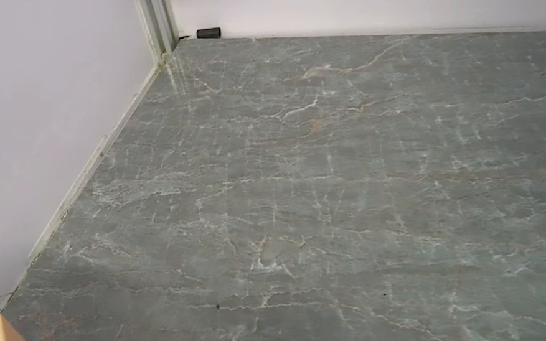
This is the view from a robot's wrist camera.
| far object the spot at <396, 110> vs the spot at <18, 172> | The spot at <396, 110> |
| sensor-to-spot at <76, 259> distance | 35.7 cm |
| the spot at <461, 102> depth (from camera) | 43.7 cm |
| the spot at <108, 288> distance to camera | 33.3 cm |
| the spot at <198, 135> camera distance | 45.3 cm |
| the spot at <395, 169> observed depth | 38.9 cm |
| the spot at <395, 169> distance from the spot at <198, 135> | 19.9 cm |
